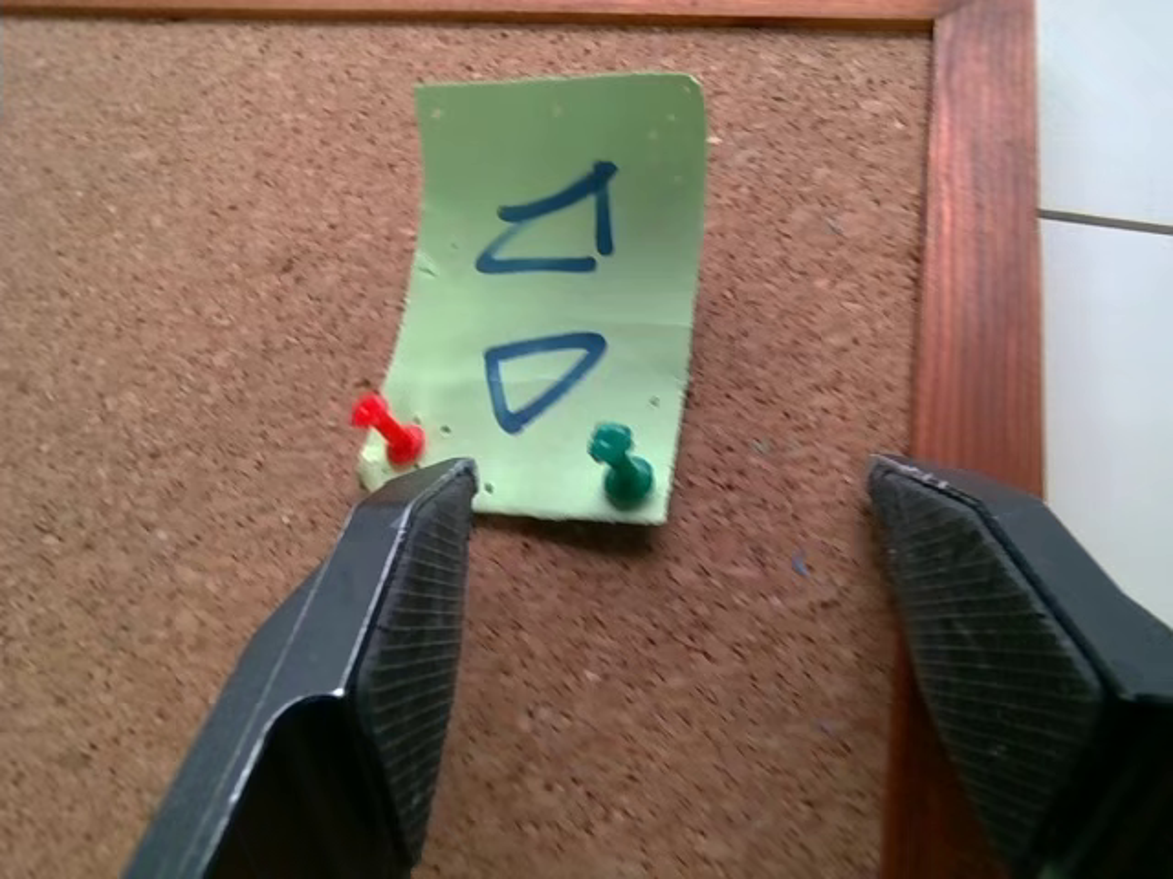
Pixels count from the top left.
[INFO] grip width for the green note near (559, 293) (cm): 5.2
[INFO] depth of the green note near (559, 293) (cm): 12.4
